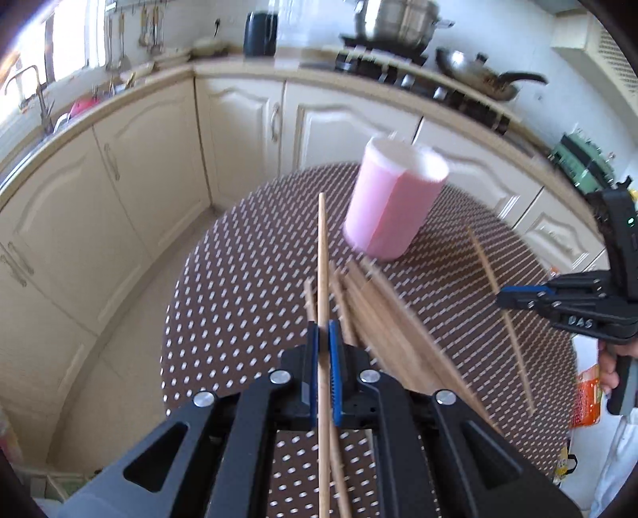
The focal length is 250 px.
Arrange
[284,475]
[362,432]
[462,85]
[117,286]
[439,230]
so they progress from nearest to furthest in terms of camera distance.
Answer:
[284,475]
[362,432]
[439,230]
[462,85]
[117,286]

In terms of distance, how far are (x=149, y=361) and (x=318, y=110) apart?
106.0 centimetres

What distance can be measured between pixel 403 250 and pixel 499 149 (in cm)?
51.2

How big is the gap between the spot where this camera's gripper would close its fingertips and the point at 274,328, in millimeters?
80

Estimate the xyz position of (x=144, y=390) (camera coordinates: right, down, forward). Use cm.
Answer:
(-66.4, 46.6, 66.1)

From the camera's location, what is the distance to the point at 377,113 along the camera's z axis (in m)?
0.546

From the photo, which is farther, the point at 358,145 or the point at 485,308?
the point at 358,145

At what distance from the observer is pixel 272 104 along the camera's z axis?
0.634m

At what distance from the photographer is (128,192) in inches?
24.93

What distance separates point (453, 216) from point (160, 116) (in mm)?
923

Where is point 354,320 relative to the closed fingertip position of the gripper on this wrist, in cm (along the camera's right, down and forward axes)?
(3.0, 1.3, 8.2)

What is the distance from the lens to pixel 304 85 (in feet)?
1.809

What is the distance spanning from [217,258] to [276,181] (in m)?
0.142

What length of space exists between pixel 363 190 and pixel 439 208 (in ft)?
0.608

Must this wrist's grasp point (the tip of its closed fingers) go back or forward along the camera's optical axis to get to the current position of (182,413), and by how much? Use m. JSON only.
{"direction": "back", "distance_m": 0.074}

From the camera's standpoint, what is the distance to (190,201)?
0.991 meters

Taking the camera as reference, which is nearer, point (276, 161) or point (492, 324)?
point (492, 324)

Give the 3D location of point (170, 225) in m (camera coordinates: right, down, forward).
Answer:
(-0.663, -0.182, 0.926)

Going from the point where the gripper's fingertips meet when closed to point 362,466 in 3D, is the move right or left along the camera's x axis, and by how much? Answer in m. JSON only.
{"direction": "right", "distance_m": 0.031}

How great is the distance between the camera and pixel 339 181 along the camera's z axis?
0.334 meters

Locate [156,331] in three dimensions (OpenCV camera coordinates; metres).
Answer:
(-0.661, 0.261, 0.805)

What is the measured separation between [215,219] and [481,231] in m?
1.205

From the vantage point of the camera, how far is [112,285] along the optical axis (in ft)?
2.305

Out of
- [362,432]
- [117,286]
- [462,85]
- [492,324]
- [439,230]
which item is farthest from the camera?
[117,286]

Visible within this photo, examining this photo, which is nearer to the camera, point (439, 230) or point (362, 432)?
point (362, 432)

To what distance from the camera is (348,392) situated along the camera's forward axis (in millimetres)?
74

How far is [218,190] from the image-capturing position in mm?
1059
